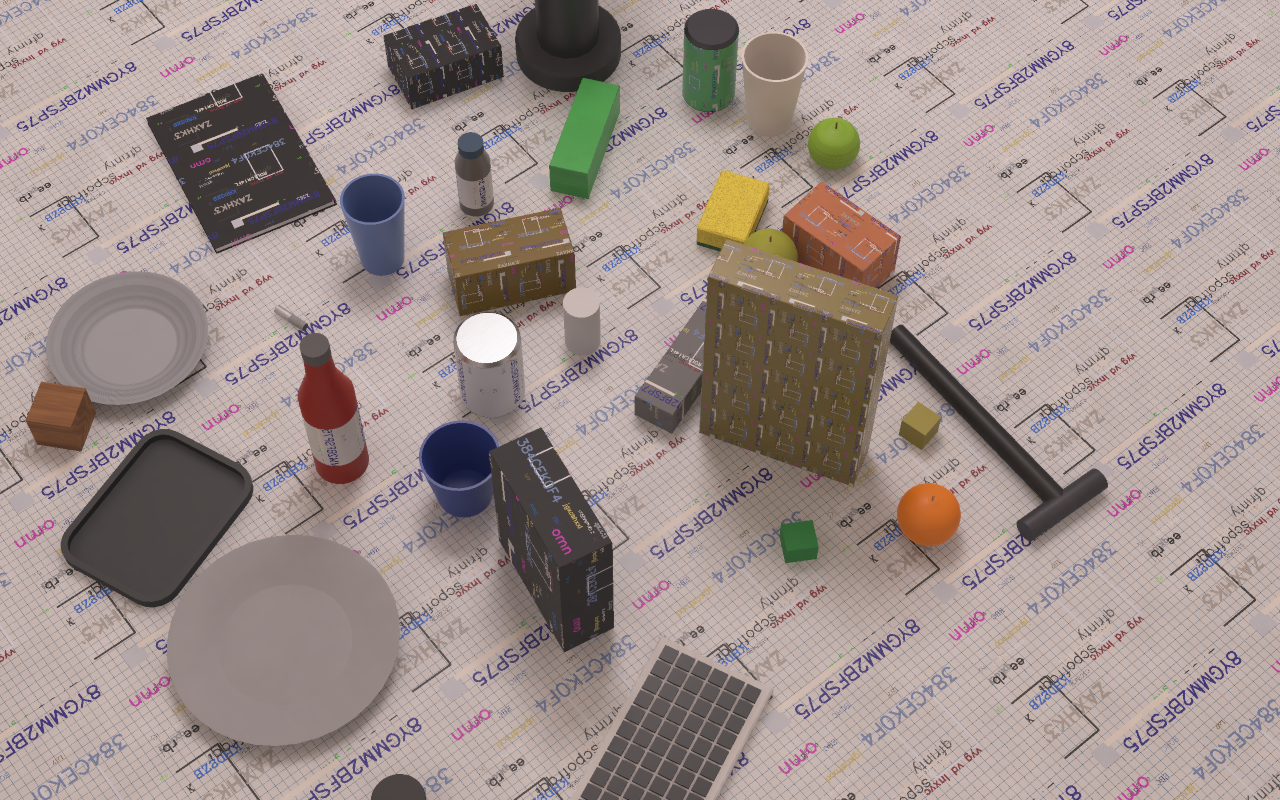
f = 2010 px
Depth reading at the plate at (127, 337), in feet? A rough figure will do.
roughly 8 feet
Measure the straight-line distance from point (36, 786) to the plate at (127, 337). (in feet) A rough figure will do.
roughly 2 feet
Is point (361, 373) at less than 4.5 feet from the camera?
no
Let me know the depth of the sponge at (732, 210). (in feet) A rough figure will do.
roughly 8 feet
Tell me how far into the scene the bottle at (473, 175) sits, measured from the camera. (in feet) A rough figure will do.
roughly 8 feet
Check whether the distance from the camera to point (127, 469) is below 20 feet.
yes
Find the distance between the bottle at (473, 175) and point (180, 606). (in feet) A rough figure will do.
roughly 2 feet
